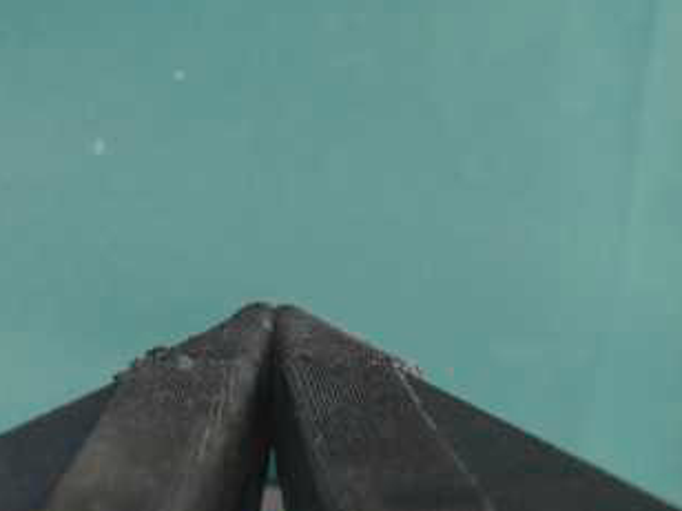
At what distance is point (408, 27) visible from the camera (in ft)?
1.369

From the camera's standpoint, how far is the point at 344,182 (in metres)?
0.425

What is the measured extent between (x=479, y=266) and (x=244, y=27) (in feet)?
0.332

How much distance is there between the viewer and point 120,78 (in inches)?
16.34

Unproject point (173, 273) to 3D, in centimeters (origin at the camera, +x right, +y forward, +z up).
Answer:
(-5.1, 42.8, -0.5)

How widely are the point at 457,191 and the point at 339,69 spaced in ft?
0.167

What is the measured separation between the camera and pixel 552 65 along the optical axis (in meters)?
0.422

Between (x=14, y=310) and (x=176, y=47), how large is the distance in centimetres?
9.5

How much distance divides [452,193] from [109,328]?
4.43 inches

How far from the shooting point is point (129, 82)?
41.5 cm

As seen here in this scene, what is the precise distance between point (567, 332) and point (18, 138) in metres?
0.178

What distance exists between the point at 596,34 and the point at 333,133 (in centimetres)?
8.2

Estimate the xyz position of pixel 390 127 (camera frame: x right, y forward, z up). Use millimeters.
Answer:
(15, 423, 38)

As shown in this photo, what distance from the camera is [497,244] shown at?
43.2 centimetres

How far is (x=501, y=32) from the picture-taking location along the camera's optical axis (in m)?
0.419

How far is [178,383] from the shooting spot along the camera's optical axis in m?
0.117

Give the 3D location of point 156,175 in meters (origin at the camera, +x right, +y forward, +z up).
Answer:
(-0.055, 0.422, 0.024)

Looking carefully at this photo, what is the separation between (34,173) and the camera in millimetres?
419
